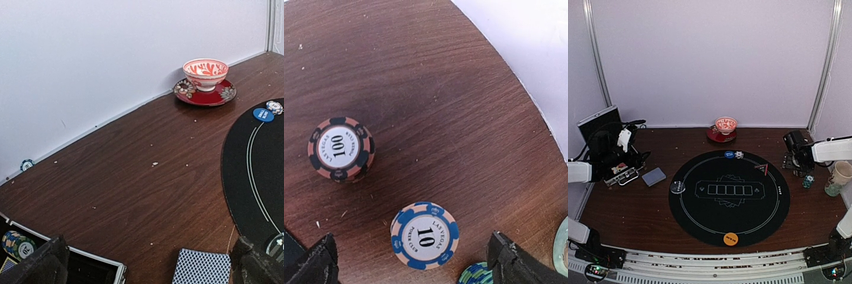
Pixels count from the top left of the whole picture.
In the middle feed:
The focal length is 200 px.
Which direction and how far sideways to align the fingertips with the blue chips at pixel 424,235 in centimetres? Reply in plain English.
=> Approximately 0.6 centimeters to the right.
From the camera, how far is the blue chips at pixel 424,235 in centimetres? Reply in plain English.
=> Around 10.6 centimeters.
